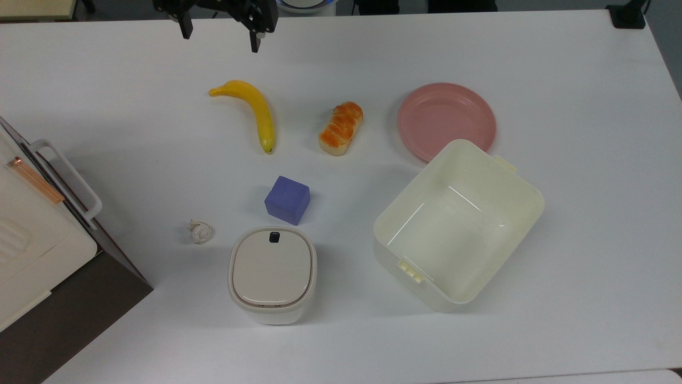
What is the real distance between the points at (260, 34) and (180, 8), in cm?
10.0
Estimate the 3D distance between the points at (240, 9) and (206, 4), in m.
0.040
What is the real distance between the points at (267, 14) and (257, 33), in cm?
4.5
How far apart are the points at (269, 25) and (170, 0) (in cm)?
13.1
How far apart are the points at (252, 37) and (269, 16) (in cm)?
4.9
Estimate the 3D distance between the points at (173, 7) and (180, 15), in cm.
1.3
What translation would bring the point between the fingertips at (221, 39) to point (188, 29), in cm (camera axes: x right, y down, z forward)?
-4.1, -1.1, -1.1
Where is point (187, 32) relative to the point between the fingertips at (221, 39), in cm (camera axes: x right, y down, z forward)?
-4.2, -0.6, -1.1
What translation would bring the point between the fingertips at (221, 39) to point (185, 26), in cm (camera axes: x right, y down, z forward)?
-4.1, -1.0, -2.3
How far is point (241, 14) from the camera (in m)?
0.572
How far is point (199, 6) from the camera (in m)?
0.576
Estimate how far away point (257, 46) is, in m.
0.628
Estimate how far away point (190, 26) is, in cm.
63.3
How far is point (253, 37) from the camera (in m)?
0.608
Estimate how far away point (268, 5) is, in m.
0.562
